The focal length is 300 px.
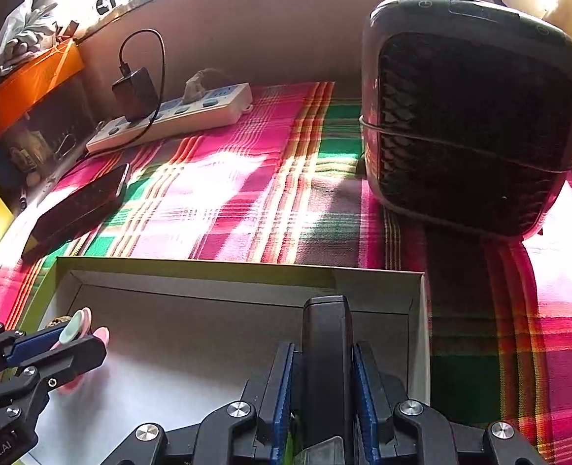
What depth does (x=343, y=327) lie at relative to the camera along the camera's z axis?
110 millimetres

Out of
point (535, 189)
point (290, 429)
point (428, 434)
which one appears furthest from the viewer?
point (535, 189)

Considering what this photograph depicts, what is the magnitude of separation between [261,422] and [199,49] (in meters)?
0.514

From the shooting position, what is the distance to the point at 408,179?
0.149 m

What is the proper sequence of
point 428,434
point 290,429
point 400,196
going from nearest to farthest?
point 428,434, point 290,429, point 400,196

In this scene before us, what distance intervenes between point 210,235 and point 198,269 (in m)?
0.062

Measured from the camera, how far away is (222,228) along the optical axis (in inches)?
8.17

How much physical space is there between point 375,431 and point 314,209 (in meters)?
0.154

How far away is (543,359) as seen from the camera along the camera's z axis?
0.333ft

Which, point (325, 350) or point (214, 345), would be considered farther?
point (214, 345)

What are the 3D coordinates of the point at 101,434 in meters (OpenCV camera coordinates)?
(-0.111, 0.107, 0.120)

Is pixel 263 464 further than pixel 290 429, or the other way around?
pixel 290 429

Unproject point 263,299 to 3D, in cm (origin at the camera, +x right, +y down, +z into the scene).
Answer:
(-1.2, 3.4, 15.1)

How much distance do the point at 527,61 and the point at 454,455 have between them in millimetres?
143

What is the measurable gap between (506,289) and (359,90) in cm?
29.8

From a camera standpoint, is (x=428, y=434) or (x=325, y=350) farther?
(x=325, y=350)

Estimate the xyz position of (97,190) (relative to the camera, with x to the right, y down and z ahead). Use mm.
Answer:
(-206, -52, 282)

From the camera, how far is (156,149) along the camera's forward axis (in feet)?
1.097

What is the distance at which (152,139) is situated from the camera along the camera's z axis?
35.4cm

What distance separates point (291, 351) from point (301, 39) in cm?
42.6

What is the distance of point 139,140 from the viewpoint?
1.180 ft

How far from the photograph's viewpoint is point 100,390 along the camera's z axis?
0.457ft

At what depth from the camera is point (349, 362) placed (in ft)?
0.332
